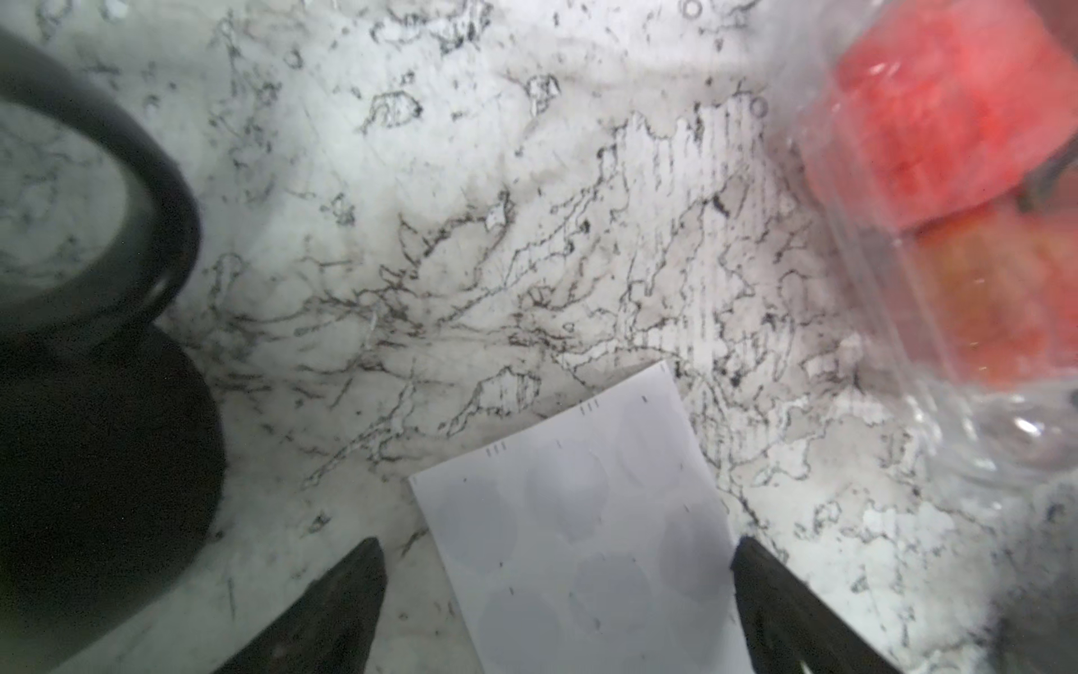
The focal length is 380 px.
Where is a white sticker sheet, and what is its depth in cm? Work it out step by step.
Pixel: (582, 526)
Edge pixels: (462, 615), (725, 510)
Size in the image = sqrt((725 - 462)**2 + (615 - 510)**2) = 283 px
Physical size ~ 7.2 cm
Depth = focal length * physical size / size in the image = 380 * 7.2 / 283 = 9.7 cm
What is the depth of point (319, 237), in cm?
9.3
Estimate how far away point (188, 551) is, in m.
0.090
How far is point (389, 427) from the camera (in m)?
0.094
